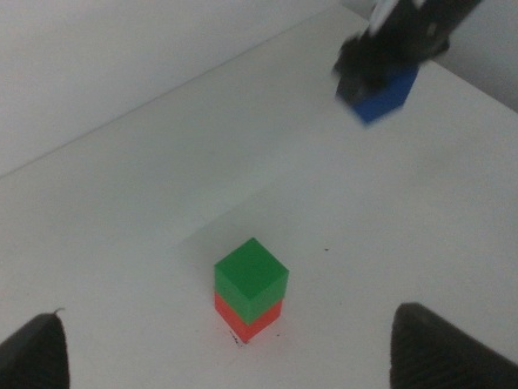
- gripper opening for the small matte green cube: 65 mm.
